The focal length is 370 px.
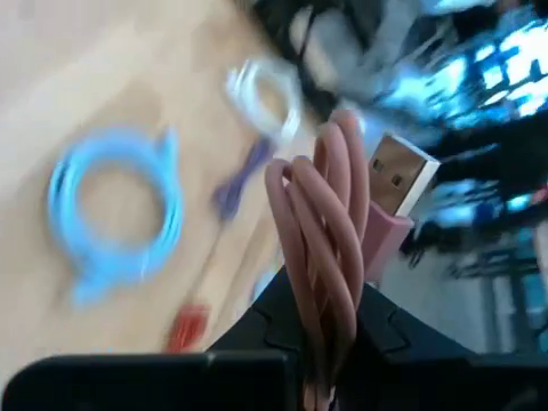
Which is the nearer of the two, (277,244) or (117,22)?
(117,22)

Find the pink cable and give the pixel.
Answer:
[324, 222]

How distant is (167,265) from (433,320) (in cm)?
353.9

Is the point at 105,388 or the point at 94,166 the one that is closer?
the point at 105,388

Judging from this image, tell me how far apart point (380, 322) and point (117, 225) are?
1.068 feet

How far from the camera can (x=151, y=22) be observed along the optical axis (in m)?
0.434

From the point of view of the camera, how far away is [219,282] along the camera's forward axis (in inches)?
17.16

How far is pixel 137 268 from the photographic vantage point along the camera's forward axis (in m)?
0.350

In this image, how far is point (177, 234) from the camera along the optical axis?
384mm

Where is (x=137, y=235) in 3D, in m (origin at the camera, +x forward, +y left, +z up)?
(0.361, 0.134, -0.030)

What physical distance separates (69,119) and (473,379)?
37.2 centimetres

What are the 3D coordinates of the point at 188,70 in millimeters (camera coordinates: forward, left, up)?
(468, 108, 171)

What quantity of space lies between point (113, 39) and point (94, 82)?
61mm

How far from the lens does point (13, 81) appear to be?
0.301 metres

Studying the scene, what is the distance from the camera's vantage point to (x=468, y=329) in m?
3.454

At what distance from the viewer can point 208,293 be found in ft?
1.370

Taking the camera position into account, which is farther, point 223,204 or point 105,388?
point 223,204

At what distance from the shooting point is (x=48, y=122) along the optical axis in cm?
31.7
